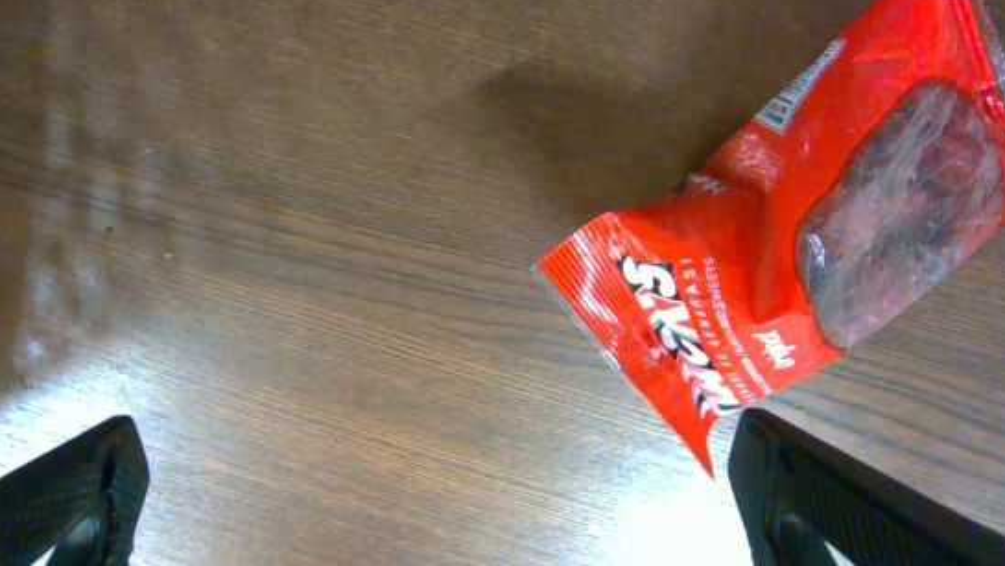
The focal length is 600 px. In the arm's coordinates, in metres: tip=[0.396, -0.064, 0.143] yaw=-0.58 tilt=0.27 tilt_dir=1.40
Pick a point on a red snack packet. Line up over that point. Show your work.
Red snack packet: at (725, 286)
Going straight down, the gripper lands at: (481, 241)
Error right in the image ≈ 0.076 m
Error up in the image ≈ 0.001 m
Image right, in the arm's axes = (cos(yaw), sin(yaw)) = (cos(-0.58), sin(-0.58)) = (0.836, -0.548)
Image up, in the arm's axes = (-sin(yaw), cos(yaw)) = (0.548, 0.836)
Move = error right * image right + error up * image up = 0.076 * (0.836, -0.548) + 0.001 * (0.548, 0.836) = (0.064, -0.041) m
New position = tip + move = (0.396, -0.064) + (0.064, -0.041) = (0.460, -0.105) m
Length of the move = sqrt(0.064^2 + (-0.041)^2) = 0.076 m
Lined up already (within 0.02 m)? 0.076 >= 0.02, so no
